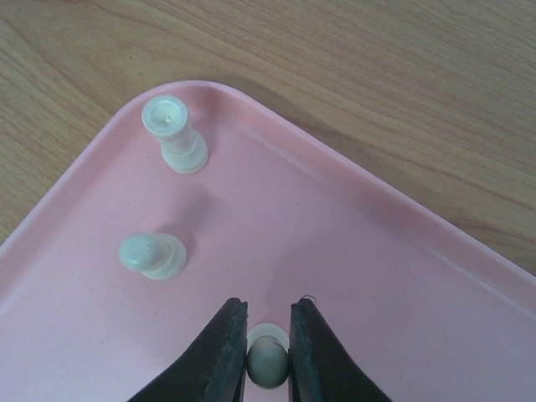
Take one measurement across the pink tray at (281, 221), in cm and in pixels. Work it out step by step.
Physical size ≈ 15.6 cm
Opposite edges: (6, 241), (476, 241)
Size in pixels = 476 - 6 = 470 px
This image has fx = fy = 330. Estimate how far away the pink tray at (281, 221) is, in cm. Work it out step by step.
Depth = focal length * physical size / size in pixels = 330 * 15.6 / 470 = 11.0 cm
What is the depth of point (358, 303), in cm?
11.3
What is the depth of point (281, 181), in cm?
12.3
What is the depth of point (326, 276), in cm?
11.5
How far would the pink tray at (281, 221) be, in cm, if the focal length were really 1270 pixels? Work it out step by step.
Depth = focal length * physical size / size in pixels = 1270 * 15.6 / 470 = 42.2 cm
